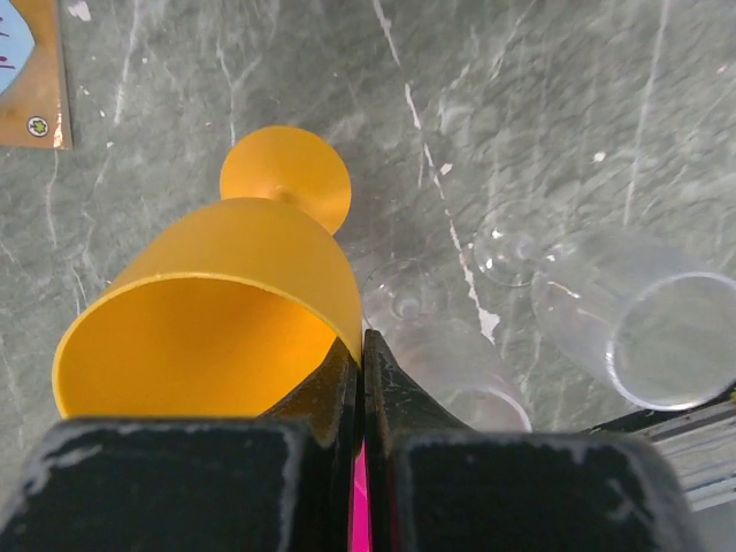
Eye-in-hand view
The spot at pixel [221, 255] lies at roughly 4.5 in from the camera.
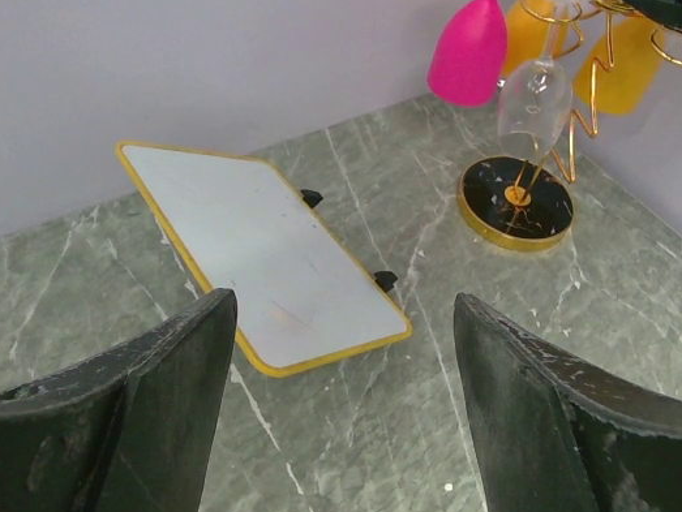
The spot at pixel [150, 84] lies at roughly 21.7 in from the camera.
